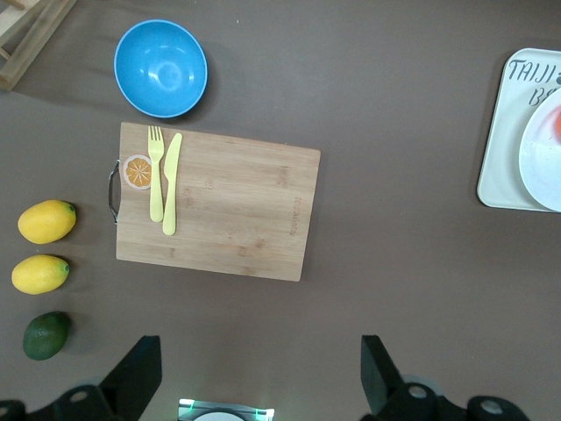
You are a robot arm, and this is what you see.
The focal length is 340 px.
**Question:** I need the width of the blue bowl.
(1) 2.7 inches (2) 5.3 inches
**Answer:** 2

